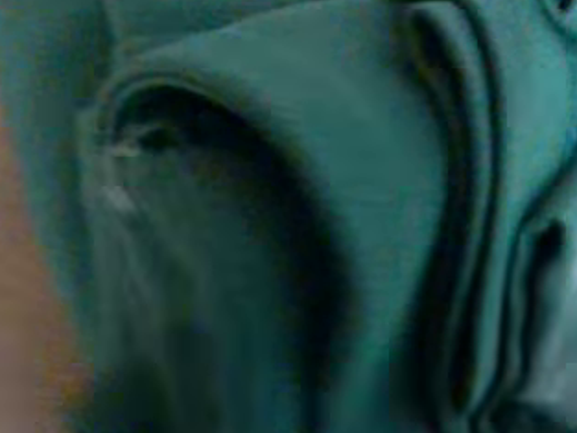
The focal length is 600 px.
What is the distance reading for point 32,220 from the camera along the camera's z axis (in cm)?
9.4

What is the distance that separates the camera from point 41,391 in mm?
98

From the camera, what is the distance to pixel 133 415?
80mm

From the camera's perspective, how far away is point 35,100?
0.303 ft

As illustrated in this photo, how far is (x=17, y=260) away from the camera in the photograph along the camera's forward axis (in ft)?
0.314

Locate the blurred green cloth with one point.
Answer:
[349, 223]

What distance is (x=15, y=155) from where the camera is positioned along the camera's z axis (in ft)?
0.304

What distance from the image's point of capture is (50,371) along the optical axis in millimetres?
99
